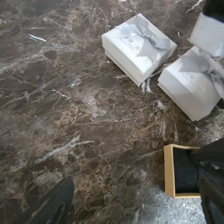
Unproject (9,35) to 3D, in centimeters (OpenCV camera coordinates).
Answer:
(-13.9, -10.1, 20.7)

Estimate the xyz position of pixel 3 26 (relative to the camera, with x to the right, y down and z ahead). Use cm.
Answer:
(-15.1, -11.4, 21.2)

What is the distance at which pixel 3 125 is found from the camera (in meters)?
0.16

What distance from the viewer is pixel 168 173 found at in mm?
126

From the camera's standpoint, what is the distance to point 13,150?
0.502 feet

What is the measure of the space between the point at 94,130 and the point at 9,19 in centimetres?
20.6

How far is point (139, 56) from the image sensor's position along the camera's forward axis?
0.15m

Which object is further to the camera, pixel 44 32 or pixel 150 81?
pixel 44 32

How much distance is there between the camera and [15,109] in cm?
16.9

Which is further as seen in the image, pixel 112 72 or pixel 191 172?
pixel 112 72

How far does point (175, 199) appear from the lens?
0.13 meters

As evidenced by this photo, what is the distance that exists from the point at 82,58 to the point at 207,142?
0.21 metres

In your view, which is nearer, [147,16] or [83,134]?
[83,134]

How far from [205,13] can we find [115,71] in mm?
128

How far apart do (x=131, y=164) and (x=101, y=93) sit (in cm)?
9.3

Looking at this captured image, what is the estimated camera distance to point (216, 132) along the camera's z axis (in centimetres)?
15.5

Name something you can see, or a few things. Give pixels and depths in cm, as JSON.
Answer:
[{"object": "open box", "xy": [169, 170], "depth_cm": 12.5}]

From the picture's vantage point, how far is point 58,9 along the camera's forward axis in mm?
230
